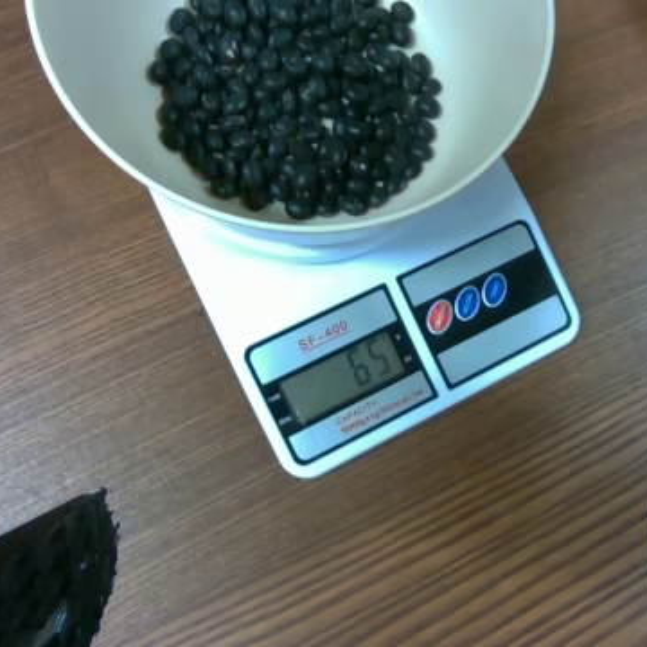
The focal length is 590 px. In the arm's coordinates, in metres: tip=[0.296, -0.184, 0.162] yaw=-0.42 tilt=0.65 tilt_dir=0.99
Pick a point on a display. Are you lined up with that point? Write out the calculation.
Display: pixel (363, 367)
Going straight down, the gripper lands at: (350, 466)
Offset right in the picture ≈ 0.004 m
Offset up in the picture ≈ 0.042 m
Picture right, in the arm's axes = (cos(yaw), sin(yaw)) = (cos(-0.42), sin(-0.42)) = (0.913, -0.408)
Picture up, in the arm's axes = (-sin(yaw), cos(yaw)) = (0.408, 0.913)
Move = offset right * picture right + offset up * picture up = 0.004 * (0.913, -0.408) + 0.042 * (0.408, 0.913) = (0.021, 0.037) m
Goal = tip + move = (0.296, -0.184) + (0.021, 0.037) = (0.317, -0.147) m
Distance to move = sqrt(0.021^2 + 0.037^2) = 0.043 m
Lined up (within 0.02 m)? 0.043 >= 0.02, so no
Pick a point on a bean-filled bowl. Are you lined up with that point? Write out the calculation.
Bean-filled bowl: pixel (308, 117)
Going straight down, the gripper lands at: (350, 466)
Offset right in the picture ≈ -0.023 m
Offset up in the picture ≈ 0.142 m
Picture right, in the arm's axes = (cos(yaw), sin(yaw)) = (cos(-0.42), sin(-0.42)) = (0.913, -0.408)
Picture up, in the arm's axes = (-sin(yaw), cos(yaw)) = (0.408, 0.913)
Move = offset right * picture right + offset up * picture up = -0.023 * (0.913, -0.408) + 0.142 * (0.408, 0.913) = (0.037, 0.139) m
Goal = tip + move = (0.296, -0.184) + (0.037, 0.139) = (0.333, -0.045) m
Distance to move = sqrt(0.037^2 + 0.139^2) = 0.144 m
Lined up (within 0.02 m)? 0.144 >= 0.02, so no
